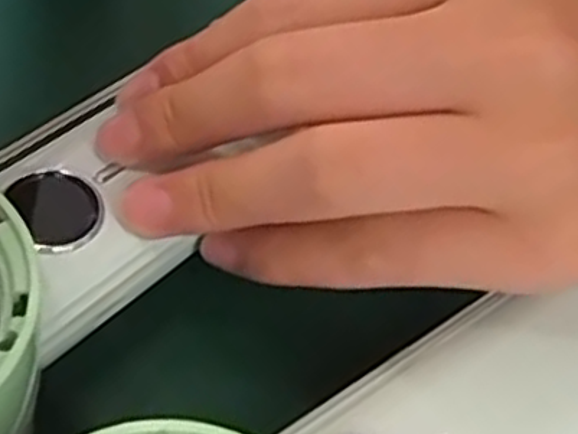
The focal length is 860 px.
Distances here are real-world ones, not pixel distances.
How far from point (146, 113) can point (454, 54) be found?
65 mm

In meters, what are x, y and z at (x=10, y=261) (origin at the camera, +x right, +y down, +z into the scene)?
(-0.051, 0.008, 0.155)

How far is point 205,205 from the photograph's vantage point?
0.570 feet

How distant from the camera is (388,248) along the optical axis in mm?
176

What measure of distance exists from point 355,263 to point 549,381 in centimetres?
4.6

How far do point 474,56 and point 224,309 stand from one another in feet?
0.31

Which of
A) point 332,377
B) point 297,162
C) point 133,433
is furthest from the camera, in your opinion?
point 332,377

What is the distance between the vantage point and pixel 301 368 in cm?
21.8

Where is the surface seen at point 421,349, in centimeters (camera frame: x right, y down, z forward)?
(2.7, 2.7, 18.9)

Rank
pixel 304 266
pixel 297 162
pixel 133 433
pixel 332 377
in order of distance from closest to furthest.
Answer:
1. pixel 133 433
2. pixel 297 162
3. pixel 304 266
4. pixel 332 377

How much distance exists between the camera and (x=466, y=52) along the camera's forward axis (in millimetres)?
163

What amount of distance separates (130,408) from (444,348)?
7.7 centimetres

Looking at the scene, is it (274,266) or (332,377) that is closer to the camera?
(274,266)

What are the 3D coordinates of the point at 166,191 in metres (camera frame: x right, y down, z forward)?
(-0.026, -0.005, 0.179)

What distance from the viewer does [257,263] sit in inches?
7.37

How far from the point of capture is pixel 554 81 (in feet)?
0.55

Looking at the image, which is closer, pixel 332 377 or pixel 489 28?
pixel 489 28

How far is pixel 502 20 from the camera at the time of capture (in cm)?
16.5

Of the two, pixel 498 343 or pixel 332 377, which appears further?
pixel 332 377

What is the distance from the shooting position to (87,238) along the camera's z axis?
175 millimetres

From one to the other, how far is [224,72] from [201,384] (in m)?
0.08

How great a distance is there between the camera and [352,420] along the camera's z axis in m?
0.17

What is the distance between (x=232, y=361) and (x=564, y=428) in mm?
76
